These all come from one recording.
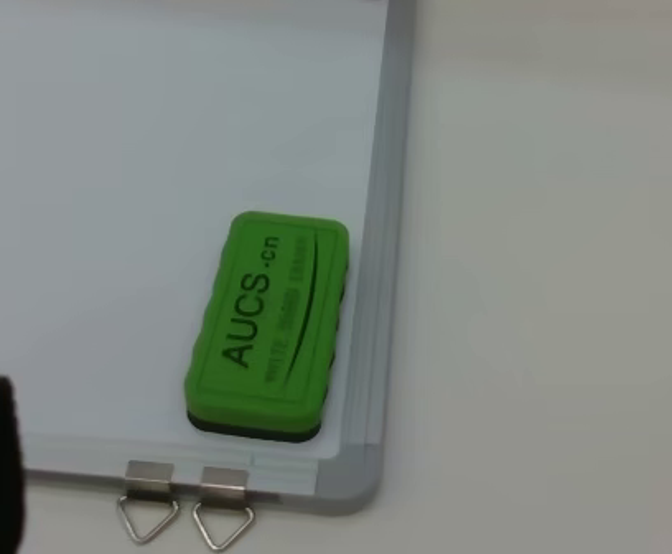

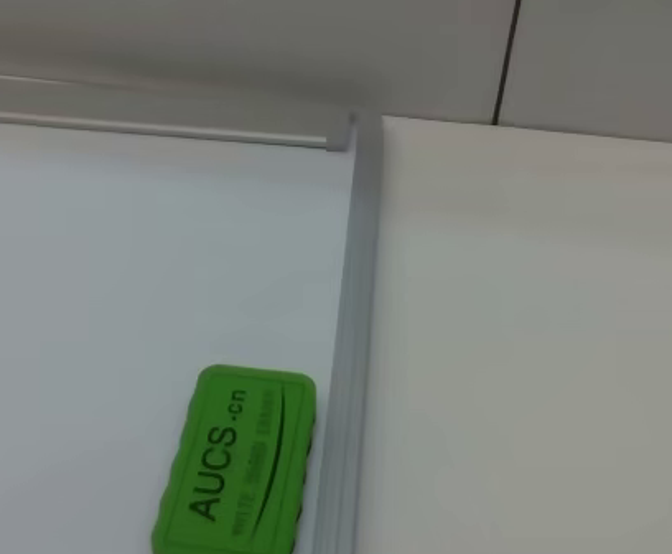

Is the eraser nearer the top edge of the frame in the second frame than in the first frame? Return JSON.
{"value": "no"}
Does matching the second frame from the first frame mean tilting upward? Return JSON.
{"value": "yes"}
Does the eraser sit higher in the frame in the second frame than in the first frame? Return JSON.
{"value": "no"}
